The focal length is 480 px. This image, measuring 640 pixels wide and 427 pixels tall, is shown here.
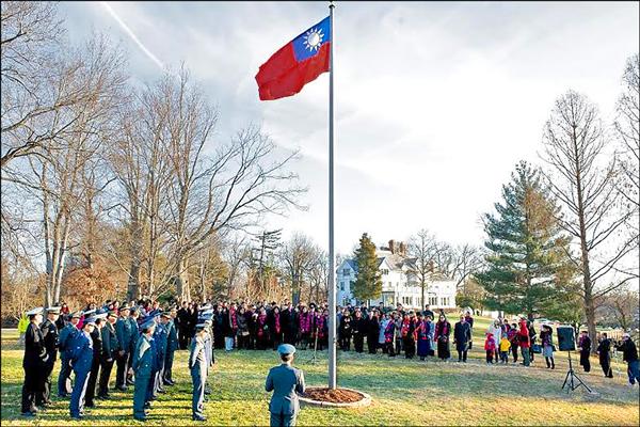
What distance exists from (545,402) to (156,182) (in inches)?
836

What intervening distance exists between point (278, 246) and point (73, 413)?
55.9 m

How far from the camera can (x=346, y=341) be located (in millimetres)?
21281

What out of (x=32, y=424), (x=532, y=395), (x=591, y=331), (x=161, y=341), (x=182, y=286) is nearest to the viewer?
(x=32, y=424)

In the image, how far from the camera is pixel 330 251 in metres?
11.7

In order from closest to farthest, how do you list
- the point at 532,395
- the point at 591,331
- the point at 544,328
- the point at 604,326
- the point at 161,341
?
the point at 161,341, the point at 532,395, the point at 544,328, the point at 591,331, the point at 604,326

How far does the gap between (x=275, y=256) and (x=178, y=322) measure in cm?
4679

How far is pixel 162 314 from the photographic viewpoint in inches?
473

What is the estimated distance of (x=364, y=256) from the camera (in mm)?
55938

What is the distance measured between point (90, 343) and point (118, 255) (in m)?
18.3

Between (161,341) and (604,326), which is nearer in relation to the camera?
(161,341)

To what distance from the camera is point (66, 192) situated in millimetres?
16844

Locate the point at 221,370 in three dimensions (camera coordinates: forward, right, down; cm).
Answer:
(1503, -307, 489)

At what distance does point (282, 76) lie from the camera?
40.9 feet

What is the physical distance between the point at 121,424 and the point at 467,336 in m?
14.0

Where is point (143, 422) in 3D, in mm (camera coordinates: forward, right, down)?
(9289, -3394, 4009)

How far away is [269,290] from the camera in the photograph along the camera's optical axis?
50.8 metres

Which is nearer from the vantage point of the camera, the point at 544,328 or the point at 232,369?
the point at 232,369

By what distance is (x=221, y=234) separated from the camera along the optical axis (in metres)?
30.5

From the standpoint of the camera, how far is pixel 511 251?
32.0 m

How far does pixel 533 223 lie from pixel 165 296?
30332mm

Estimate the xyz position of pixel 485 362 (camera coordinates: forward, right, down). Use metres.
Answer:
(19.25, 6.61, 5.93)

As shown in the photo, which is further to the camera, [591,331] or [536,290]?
[536,290]
